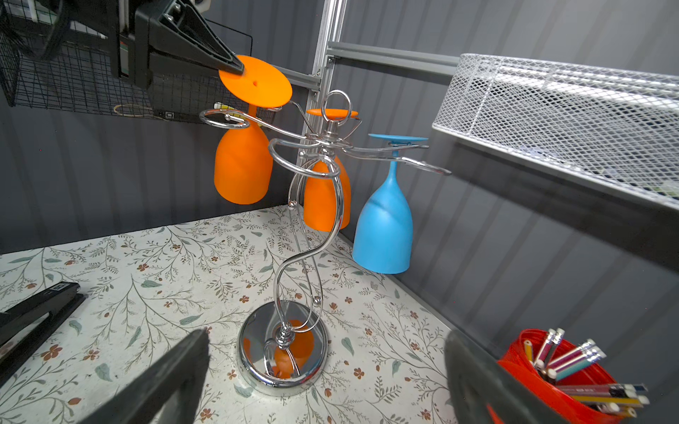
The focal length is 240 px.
What distance is the surface at (145, 41) from the camera at, in inches?
7.7 inches
Which would the camera see as farther away: the surface at (175, 49) or the surface at (108, 286)?
the surface at (108, 286)
From this vantage point, how far off is the surface at (610, 302), in inches?
14.4 inches
